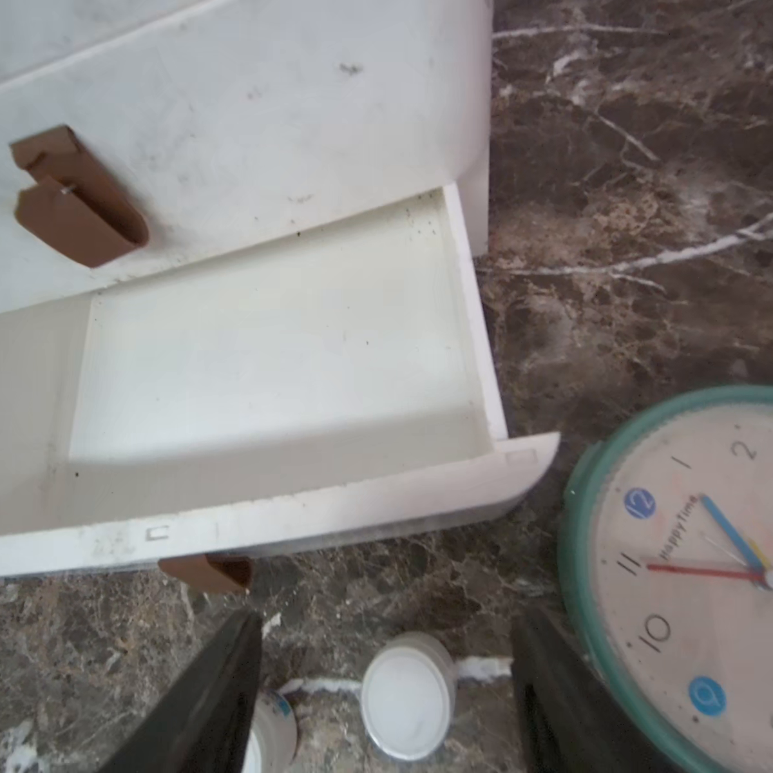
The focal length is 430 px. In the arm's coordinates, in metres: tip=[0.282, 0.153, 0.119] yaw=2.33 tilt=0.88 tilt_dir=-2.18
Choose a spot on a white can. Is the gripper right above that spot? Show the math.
White can: pixel (411, 674)
Spot straight below the gripper: (436, 608)
Gap right in the picture ≈ -0.007 m
Gap up in the picture ≈ -0.019 m
Picture right, in the arm's axes = (cos(yaw), sin(yaw)) = (cos(2.33), sin(2.33)) = (-0.688, 0.725)
Picture up, in the arm's axes = (-sin(yaw), cos(yaw)) = (-0.725, -0.688)
Move = gap right * picture right + gap up * picture up = -0.007 * (-0.688, 0.725) + (-0.019) * (-0.725, -0.688) = (0.019, 0.008) m
Target = tip + move = (0.282, 0.153) + (0.019, 0.008) = (0.301, 0.161) m
Distance to move = sqrt(0.019^2 + 0.008^2) = 0.021 m
Lined up (within 0.02 m)? 0.021 >= 0.02, so no
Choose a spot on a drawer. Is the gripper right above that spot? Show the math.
Drawer: pixel (256, 400)
Spot straight below the gripper: (436, 608)
Gap right in the picture ≈ -0.092 m
Gap up in the picture ≈ 0.092 m
Picture right, in the arm's axes = (cos(yaw), sin(yaw)) = (cos(2.33), sin(2.33)) = (-0.688, 0.725)
Picture up, in the arm's axes = (-sin(yaw), cos(yaw)) = (-0.725, -0.688)
Move = gap right * picture right + gap up * picture up = -0.092 * (-0.688, 0.725) + 0.092 * (-0.725, -0.688) = (-0.003, -0.130) m
Target = tip + move = (0.282, 0.153) + (-0.003, -0.130) = (0.279, 0.023) m
Distance to move = sqrt((-0.003)^2 + (-0.130)^2) = 0.130 m
Lined up (within 0.02 m)? 0.130 >= 0.02, so no
